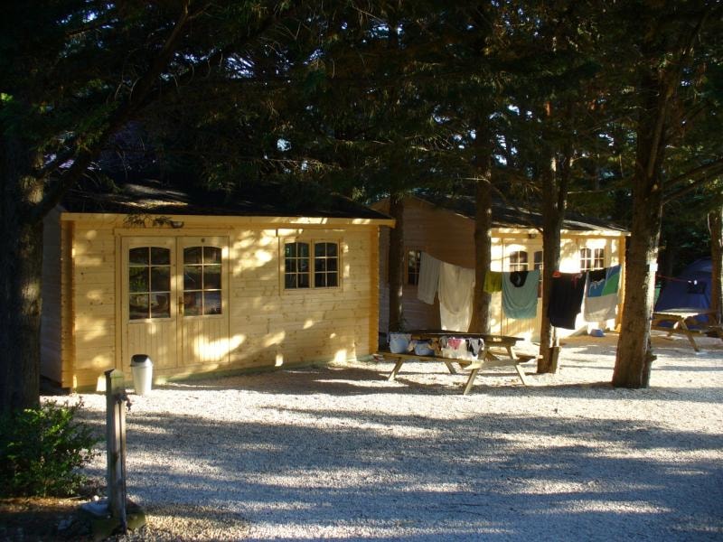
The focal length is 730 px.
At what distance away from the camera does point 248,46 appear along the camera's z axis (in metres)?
6.26

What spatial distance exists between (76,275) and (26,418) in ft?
16.2

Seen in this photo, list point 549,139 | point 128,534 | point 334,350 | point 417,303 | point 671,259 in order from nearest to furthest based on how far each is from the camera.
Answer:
point 128,534, point 549,139, point 334,350, point 417,303, point 671,259

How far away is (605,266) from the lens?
18375 millimetres

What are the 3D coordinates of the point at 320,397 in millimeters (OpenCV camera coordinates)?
(-555, 1714, 9812)

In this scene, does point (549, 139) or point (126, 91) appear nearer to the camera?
point (126, 91)

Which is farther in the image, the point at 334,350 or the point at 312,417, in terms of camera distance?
the point at 334,350

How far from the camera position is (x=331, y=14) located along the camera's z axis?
6496 mm

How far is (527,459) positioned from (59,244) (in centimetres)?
684

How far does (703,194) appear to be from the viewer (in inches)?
717

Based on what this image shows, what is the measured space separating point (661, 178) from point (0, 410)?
8882mm

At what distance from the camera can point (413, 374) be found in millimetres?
11820

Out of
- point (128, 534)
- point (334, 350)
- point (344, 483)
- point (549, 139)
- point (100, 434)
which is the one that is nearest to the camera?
point (128, 534)

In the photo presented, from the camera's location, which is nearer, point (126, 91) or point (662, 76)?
point (126, 91)

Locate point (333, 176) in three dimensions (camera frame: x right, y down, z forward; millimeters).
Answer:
(-413, -1416, 10898)

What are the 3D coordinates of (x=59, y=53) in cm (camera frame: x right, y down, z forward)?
(-249, -179, 598)

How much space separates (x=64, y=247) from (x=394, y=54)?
5.37m

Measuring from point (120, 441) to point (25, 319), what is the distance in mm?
1749

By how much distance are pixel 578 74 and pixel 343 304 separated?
6615 mm

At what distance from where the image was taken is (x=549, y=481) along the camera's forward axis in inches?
240

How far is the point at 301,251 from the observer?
12.3 meters

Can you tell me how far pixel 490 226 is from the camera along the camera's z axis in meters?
12.8

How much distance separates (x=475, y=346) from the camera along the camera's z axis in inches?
410
